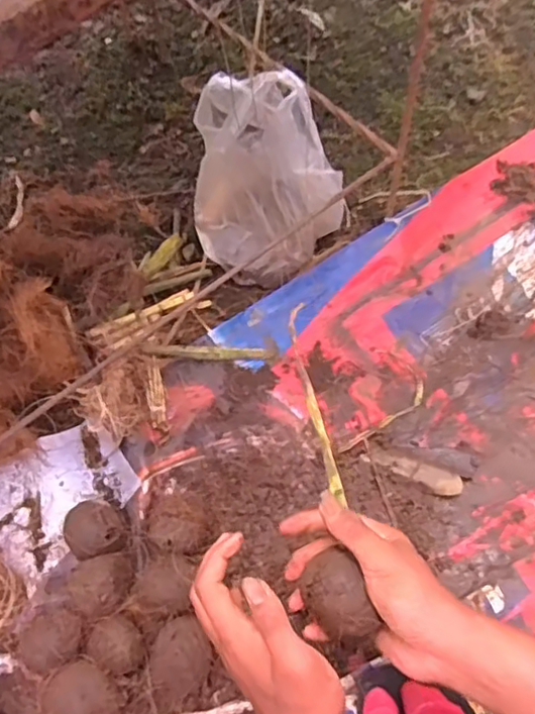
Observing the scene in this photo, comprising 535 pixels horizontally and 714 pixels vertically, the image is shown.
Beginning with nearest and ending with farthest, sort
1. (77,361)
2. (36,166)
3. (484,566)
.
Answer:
(484,566) → (77,361) → (36,166)

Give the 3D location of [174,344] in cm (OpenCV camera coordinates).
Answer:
(-11.8, -1.3, 78.8)

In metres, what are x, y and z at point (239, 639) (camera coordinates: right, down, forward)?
(-0.019, 0.194, 0.413)

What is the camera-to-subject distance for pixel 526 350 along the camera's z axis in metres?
0.82

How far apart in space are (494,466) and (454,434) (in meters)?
0.06

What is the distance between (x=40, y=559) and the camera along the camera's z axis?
0.68 meters

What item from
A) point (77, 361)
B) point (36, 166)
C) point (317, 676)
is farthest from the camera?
point (36, 166)

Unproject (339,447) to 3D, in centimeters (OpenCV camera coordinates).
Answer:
(8.5, 11.0, 74.5)

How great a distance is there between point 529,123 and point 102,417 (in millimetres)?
781

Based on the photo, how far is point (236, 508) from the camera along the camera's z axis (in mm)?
705

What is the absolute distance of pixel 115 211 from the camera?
89.2 centimetres

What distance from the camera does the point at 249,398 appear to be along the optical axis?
2.559 feet

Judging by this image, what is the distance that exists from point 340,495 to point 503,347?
45.7 centimetres

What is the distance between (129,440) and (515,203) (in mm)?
637

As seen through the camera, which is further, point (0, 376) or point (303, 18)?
point (303, 18)

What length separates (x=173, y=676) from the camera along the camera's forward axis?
57.4 centimetres

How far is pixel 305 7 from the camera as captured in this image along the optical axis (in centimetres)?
116.8

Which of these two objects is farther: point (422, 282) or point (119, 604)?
point (422, 282)

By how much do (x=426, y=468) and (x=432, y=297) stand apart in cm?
23.6

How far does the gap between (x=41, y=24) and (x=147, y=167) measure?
0.62 metres

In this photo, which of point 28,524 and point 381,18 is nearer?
point 28,524

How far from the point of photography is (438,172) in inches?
38.13

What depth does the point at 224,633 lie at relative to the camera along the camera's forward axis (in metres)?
0.42
